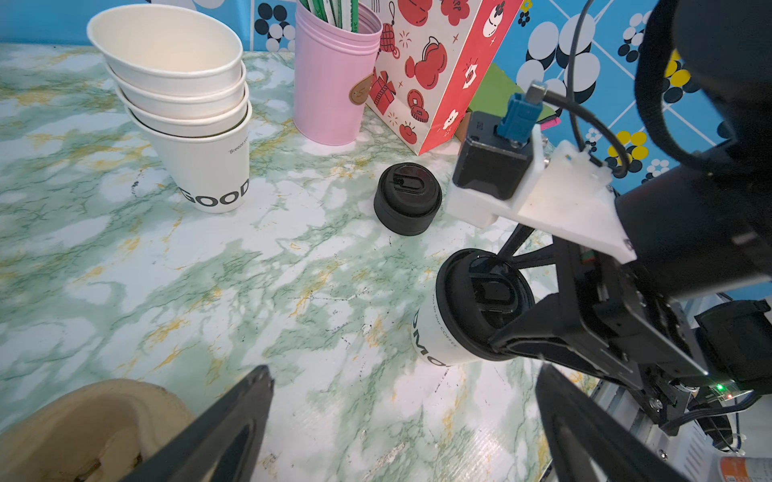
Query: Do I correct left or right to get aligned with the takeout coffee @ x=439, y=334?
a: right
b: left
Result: a
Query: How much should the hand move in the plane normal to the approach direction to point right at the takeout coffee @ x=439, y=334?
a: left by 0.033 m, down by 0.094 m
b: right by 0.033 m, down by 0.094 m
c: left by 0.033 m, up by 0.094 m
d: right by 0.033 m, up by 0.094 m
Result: b
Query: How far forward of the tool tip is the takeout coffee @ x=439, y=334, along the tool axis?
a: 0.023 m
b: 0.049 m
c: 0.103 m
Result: c
